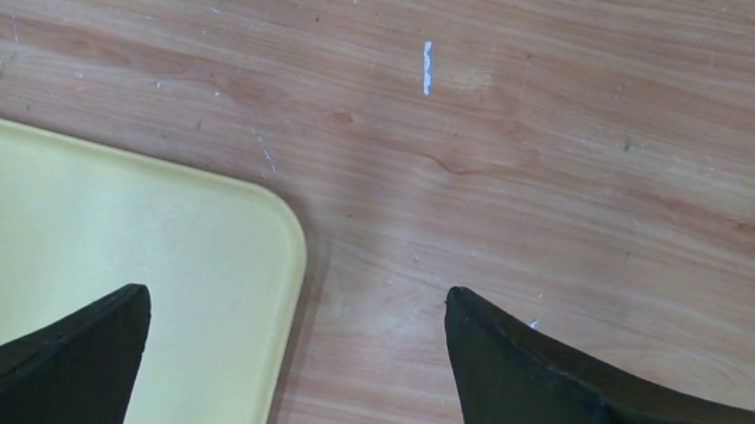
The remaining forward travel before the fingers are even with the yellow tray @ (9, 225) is 10 centimeters.
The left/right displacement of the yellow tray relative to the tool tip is 15 centimeters left.
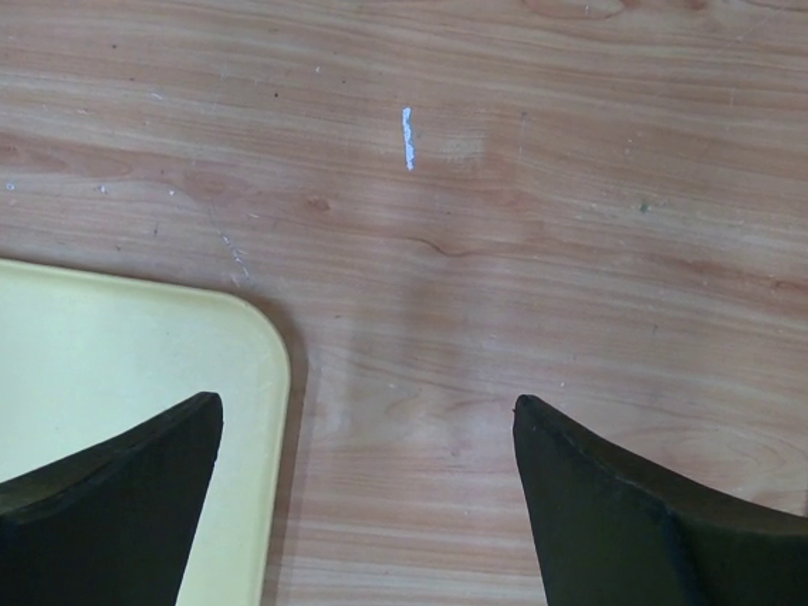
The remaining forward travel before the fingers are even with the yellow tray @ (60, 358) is 7 centimeters.
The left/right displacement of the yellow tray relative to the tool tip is 14 centimeters left.
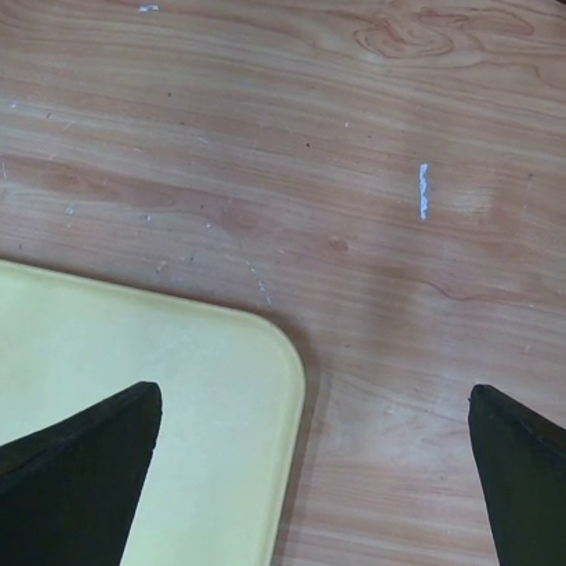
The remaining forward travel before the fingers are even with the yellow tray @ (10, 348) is 8 centimeters.
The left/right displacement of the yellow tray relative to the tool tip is 16 centimeters left.
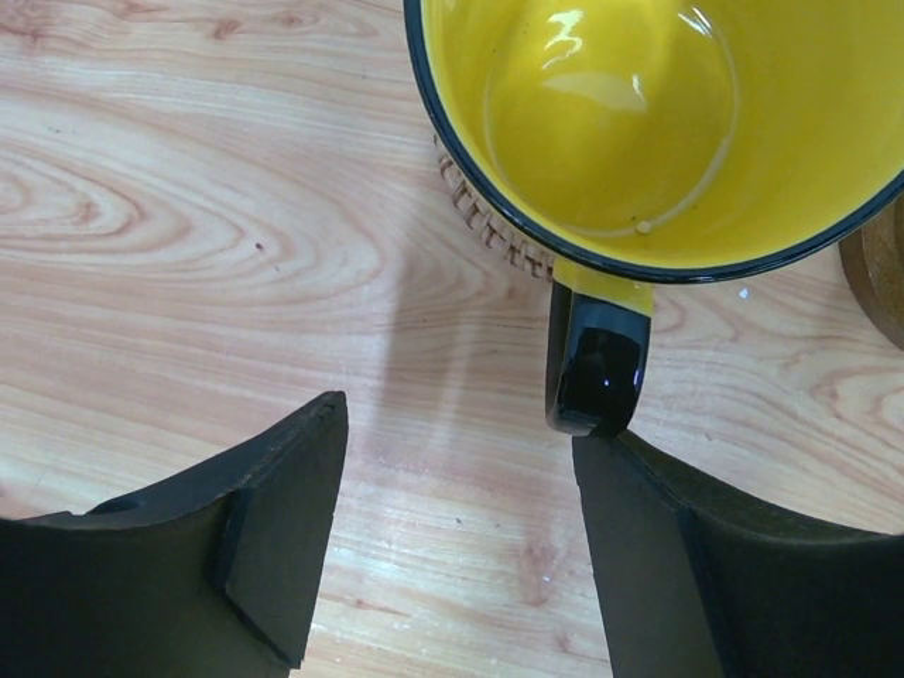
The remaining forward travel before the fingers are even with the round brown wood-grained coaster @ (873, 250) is 5 centimeters.
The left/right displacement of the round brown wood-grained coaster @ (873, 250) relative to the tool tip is 12 centimeters right.
